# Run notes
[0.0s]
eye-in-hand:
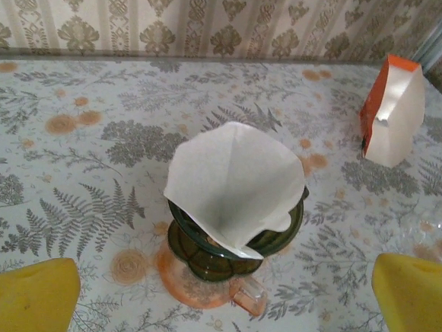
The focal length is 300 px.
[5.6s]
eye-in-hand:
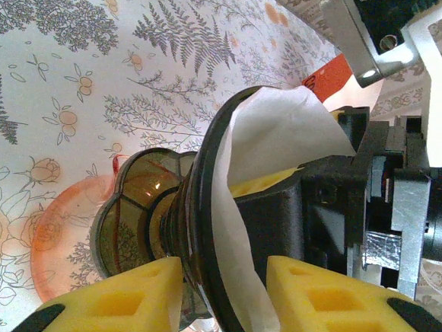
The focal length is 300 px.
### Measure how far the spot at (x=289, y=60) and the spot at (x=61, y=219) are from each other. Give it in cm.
approximately 46.0 centimeters

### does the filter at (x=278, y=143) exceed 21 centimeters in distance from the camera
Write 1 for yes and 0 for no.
0

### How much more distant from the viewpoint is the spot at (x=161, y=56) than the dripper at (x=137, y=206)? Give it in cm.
approximately 15.9 centimeters

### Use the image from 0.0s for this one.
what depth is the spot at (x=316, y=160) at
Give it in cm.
approximately 49.4 centimeters

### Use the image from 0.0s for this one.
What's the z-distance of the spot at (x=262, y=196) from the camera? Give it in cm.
approximately 24.0 centimeters

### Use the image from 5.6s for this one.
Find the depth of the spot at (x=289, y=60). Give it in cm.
approximately 52.9 centimeters

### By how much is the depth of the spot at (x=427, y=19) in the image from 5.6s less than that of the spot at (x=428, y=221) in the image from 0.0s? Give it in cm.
36.3 centimeters

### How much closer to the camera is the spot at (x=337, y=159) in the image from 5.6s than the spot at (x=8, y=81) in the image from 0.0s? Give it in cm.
35.2 centimeters

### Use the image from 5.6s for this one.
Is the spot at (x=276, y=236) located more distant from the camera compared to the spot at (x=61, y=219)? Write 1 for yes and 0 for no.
0

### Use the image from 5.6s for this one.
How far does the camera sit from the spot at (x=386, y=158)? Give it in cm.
approximately 10.4 centimeters

